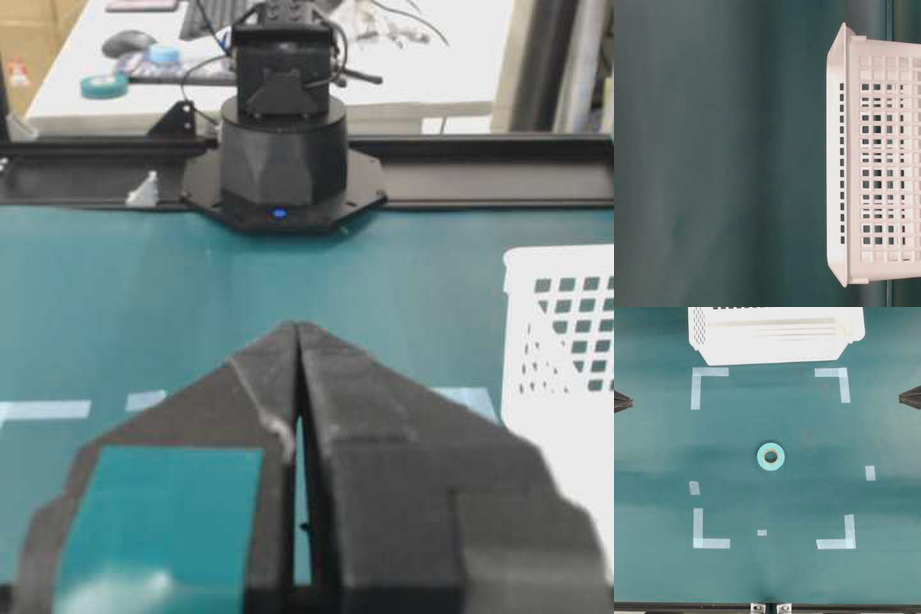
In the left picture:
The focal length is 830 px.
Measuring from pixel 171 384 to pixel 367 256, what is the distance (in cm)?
24.3

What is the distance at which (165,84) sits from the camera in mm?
1268

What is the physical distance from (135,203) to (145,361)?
249 mm

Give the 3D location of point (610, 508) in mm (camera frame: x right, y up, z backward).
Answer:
(150, -99, -412)

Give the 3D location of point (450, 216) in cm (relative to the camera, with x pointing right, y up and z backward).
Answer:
(14.2, 8.9, -82.5)

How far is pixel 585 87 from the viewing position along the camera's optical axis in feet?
8.713

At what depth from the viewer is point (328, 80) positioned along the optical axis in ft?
2.508

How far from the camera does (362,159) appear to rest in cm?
89.0

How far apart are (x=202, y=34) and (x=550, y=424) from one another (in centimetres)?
119.5

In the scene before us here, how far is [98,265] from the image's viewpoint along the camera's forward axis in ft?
2.407

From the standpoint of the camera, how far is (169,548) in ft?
0.254

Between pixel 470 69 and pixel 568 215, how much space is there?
0.639 meters

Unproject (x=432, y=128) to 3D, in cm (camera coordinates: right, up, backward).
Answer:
(19.6, 27.8, -130.3)

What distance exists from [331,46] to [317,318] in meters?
0.260

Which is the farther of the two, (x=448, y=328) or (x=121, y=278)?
(x=121, y=278)

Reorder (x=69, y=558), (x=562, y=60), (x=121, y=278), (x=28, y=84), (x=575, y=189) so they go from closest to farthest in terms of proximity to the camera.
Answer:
1. (x=69, y=558)
2. (x=121, y=278)
3. (x=575, y=189)
4. (x=28, y=84)
5. (x=562, y=60)

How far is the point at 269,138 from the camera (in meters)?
0.760

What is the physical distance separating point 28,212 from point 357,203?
0.325 m

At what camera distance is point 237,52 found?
745 mm

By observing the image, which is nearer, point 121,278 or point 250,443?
point 250,443

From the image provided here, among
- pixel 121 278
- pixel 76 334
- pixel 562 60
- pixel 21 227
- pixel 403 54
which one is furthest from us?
pixel 562 60

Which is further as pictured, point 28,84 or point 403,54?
point 28,84

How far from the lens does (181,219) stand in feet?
2.660
